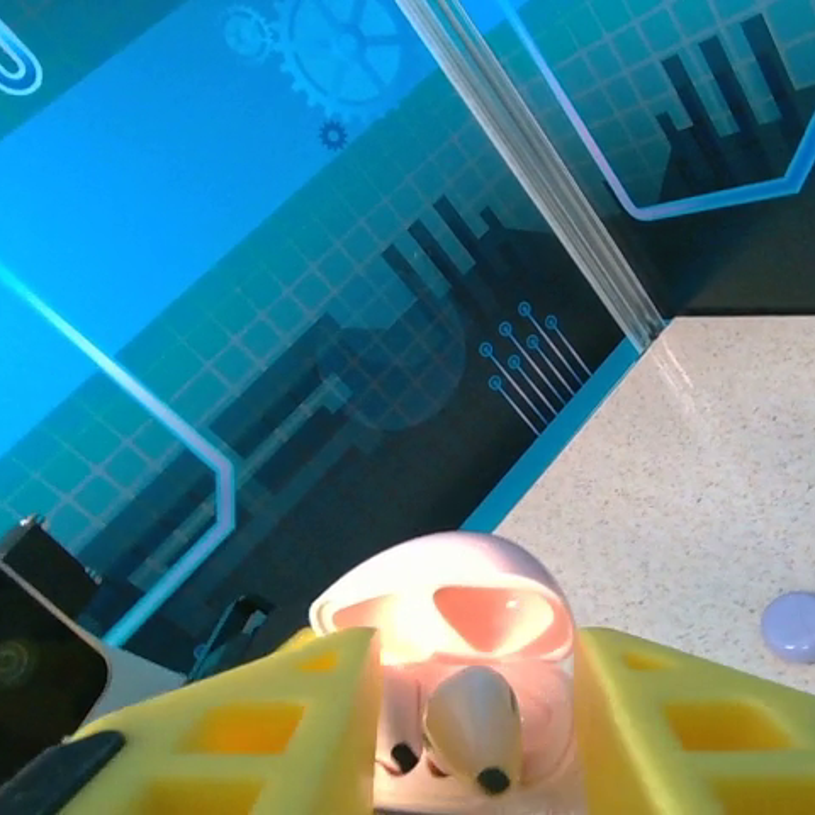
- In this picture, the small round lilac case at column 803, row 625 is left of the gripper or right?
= right
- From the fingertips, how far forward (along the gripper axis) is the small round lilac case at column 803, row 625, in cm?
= 26
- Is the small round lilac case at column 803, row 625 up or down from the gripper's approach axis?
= down
